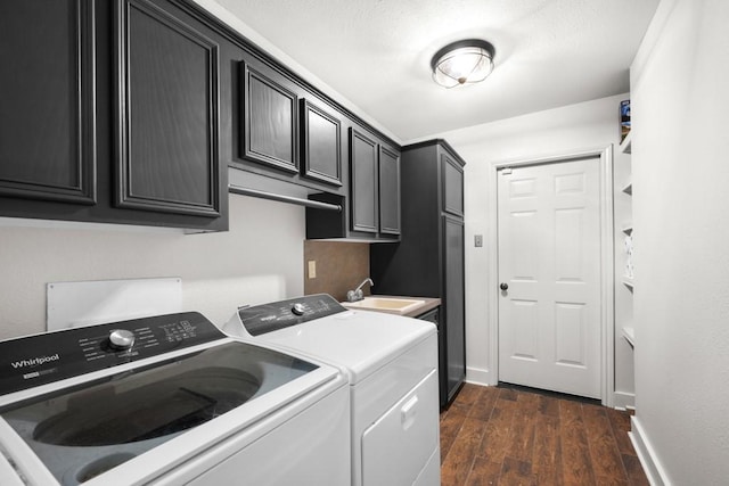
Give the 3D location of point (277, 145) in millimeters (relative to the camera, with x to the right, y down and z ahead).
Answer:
(-394, -443, 1479)

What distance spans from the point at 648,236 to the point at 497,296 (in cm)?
141

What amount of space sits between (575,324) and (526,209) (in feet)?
3.47

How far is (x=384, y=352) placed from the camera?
117 centimetres

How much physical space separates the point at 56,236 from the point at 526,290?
3.14 meters

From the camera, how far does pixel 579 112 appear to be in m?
2.70

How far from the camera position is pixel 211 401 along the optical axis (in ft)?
2.53

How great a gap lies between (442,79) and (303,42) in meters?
0.93

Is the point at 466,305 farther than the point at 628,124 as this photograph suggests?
Yes

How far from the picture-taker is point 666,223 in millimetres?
1530

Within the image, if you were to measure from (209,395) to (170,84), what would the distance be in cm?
98

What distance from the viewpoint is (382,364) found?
115 centimetres

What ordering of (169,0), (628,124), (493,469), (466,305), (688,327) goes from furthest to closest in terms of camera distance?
(466,305)
(628,124)
(493,469)
(688,327)
(169,0)

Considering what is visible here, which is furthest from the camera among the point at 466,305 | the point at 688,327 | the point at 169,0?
the point at 466,305

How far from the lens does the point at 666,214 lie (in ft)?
5.02

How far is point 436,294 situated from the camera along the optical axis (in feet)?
8.38

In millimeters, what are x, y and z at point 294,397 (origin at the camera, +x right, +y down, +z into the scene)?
(-171, 379, 801)

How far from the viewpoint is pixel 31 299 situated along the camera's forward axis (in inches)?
41.1

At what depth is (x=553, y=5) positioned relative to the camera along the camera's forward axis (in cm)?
161

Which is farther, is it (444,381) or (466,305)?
(466,305)

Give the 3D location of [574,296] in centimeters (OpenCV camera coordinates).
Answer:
(177, 45, 276)

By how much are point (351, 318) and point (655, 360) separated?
5.21 feet

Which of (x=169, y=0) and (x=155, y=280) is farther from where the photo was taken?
(x=155, y=280)
